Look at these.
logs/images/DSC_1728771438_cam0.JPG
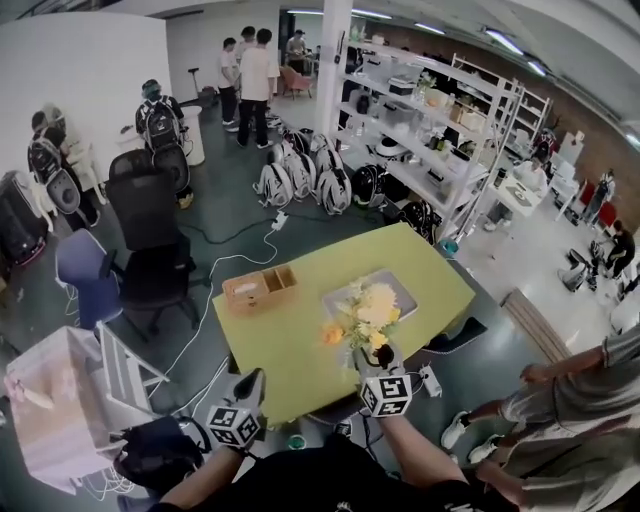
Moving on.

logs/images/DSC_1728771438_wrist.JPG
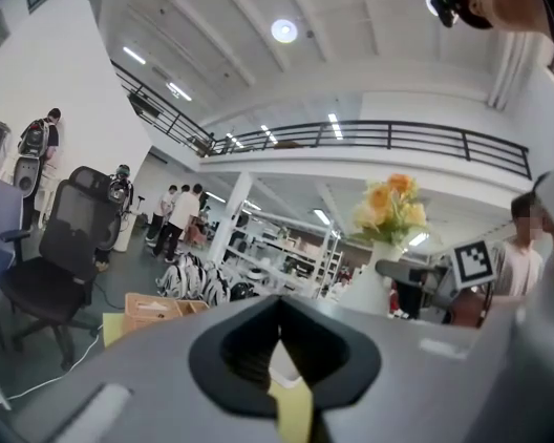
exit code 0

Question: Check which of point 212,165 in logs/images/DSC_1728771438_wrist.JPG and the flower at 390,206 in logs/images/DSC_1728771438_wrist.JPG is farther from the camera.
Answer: point 212,165 in logs/images/DSC_1728771438_wrist.JPG

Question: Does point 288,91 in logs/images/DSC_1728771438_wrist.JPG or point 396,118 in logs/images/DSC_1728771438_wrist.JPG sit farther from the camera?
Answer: point 288,91 in logs/images/DSC_1728771438_wrist.JPG

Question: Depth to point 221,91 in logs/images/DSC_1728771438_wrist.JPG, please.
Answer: 5.29 m

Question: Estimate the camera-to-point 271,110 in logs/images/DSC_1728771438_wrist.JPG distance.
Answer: 5.76 m

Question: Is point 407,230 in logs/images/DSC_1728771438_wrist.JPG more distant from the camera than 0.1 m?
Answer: yes

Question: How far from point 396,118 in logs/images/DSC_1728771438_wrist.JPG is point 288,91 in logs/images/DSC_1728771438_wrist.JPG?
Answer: 3.17 m

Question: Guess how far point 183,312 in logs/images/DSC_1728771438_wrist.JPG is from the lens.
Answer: 0.55 m

